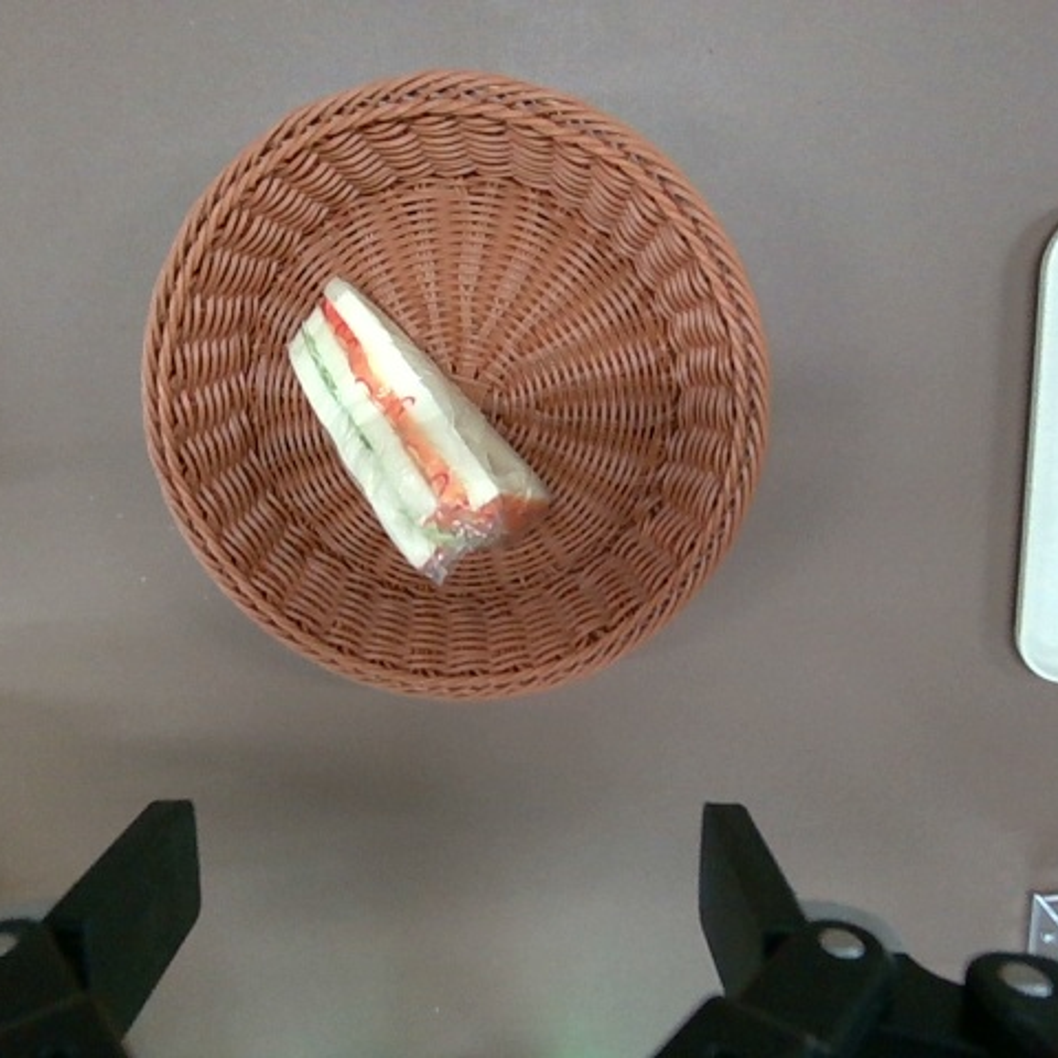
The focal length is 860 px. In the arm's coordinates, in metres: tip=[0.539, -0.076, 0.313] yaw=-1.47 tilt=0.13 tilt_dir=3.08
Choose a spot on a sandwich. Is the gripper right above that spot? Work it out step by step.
Sandwich: pixel (406, 430)
Where the gripper would land: (495, 536)
Gap right in the image ≈ -0.037 m
Gap up in the image ≈ 0.038 m
Image right, in the arm's axes = (cos(yaw), sin(yaw)) = (cos(-1.47), sin(-1.47)) = (0.101, -0.995)
Image up, in the arm's axes = (-sin(yaw), cos(yaw)) = (0.995, 0.101)
Move = gap right × image right + gap up × image up = -0.037 × (0.101, -0.995) + 0.038 × (0.995, 0.101) = (0.034, 0.041) m
New position = tip + move = (0.539, -0.076) + (0.034, 0.041) = (0.573, -0.035) m
Length of the move = √(0.034² + 0.041²) = 0.053 m
Lined up (within 0.02 m)? 0.053 ≥ 0.02, so no
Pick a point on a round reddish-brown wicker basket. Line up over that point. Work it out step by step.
Round reddish-brown wicker basket: pixel (668, 263)
Where the gripper would land: (495, 536)
Gap right in the image ≈ 0.078 m
Gap up in the image ≈ 0.104 m
Image right, in the arm's axes = (cos(yaw), sin(yaw)) = (cos(-1.47), sin(-1.47)) = (0.101, -0.995)
Image up, in the arm's axes = (-sin(yaw), cos(yaw)) = (0.995, 0.101)
Move = gap right × image right + gap up × image up = 0.078 × (0.101, -0.995) + 0.104 × (0.995, 0.101) = (0.111, -0.067) m
New position = tip + move = (0.539, -0.076) + (0.111, -0.067) = (0.650, -0.143) m
Length of the move = √(0.111² + (-0.067)²) = 0.130 m
Lined up before moving (within 0.02 m)? 0.130 ≥ 0.02, so no
